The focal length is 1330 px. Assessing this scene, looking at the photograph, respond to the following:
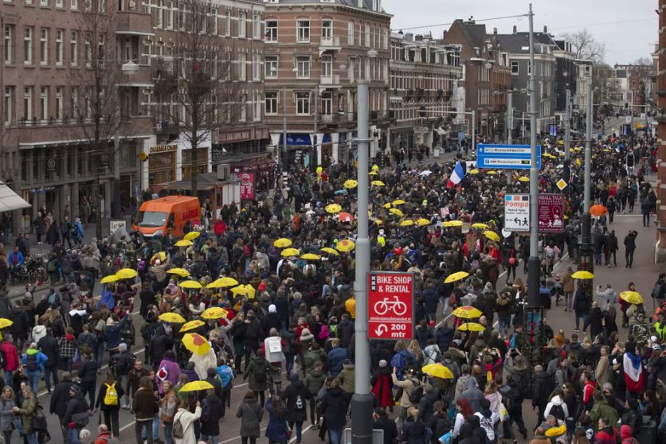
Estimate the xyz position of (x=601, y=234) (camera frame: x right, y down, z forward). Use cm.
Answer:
(887, 41, 4400)

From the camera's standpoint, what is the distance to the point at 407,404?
21290 mm

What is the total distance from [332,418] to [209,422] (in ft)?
6.86

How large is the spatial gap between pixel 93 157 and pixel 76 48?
20.9 ft

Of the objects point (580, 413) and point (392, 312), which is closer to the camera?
point (392, 312)

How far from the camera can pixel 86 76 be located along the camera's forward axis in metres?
55.7

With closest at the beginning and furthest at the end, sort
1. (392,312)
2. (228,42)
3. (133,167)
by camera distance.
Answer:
(392,312) → (133,167) → (228,42)

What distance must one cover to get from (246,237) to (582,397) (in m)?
21.3

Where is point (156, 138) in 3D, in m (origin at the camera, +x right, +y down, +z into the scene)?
(-9.05, -4.31, 68.17)

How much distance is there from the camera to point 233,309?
29068 millimetres

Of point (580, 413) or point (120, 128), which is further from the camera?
point (120, 128)

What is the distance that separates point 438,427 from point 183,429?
12.2 feet

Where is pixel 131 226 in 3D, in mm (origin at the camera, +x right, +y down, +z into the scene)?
(-8374, 182, 55126)

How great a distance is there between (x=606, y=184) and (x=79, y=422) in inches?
1838

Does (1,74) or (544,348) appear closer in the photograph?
(544,348)

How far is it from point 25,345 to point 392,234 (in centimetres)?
1883

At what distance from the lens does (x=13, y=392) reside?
70.7ft

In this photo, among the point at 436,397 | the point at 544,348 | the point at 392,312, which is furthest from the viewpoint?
the point at 544,348

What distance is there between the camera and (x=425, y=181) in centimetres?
6581

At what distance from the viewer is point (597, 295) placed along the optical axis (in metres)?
35.4

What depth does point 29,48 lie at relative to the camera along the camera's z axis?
53.9 m

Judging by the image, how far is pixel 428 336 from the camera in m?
25.8

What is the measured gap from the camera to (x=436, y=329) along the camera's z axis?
2668 cm
